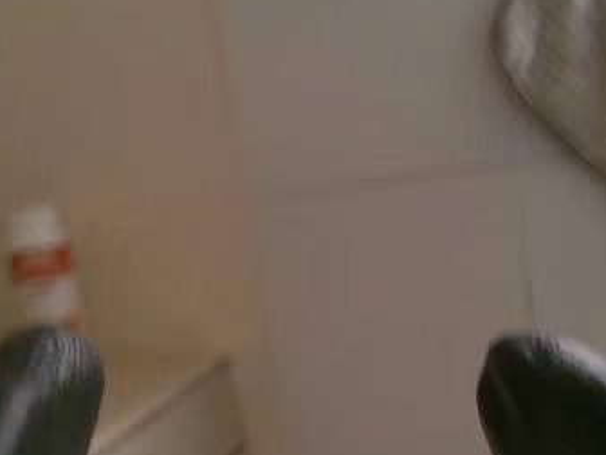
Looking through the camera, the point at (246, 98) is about 54.6 centimeters away.
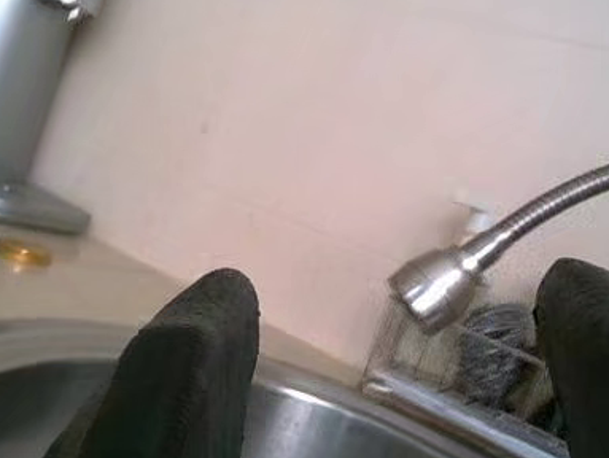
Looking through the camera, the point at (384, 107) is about 60.9 centimeters away.
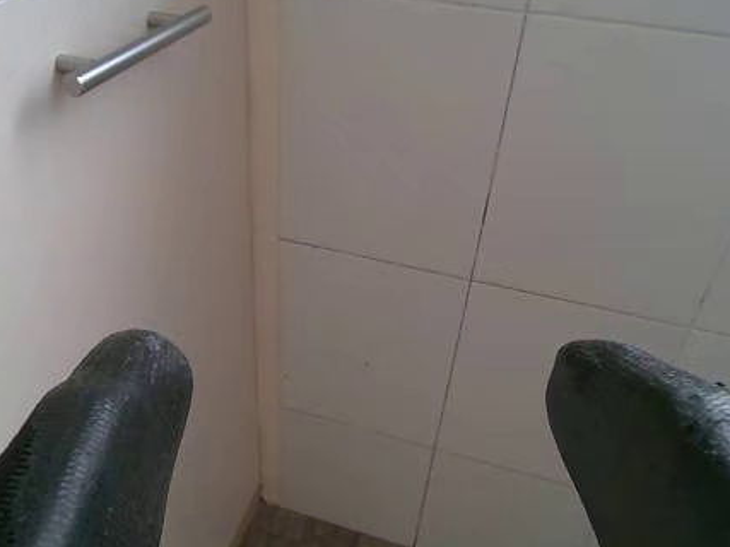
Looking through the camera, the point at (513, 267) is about 65.3 centimeters away.
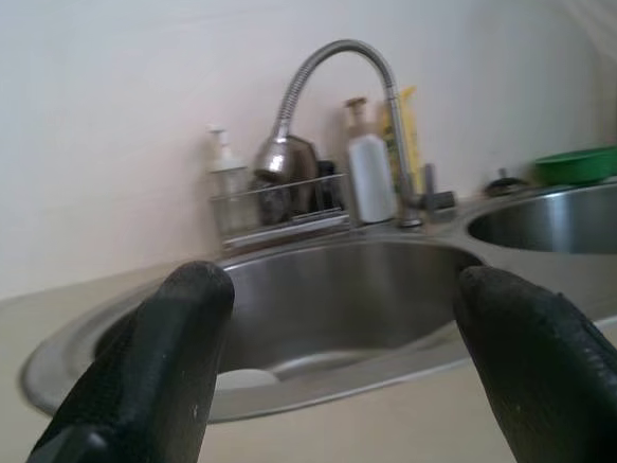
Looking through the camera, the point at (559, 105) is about 78.0 centimeters away.
